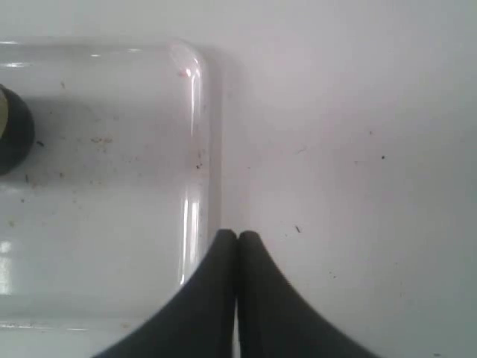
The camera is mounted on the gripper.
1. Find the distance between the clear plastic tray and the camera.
Depth: 24.8 cm.
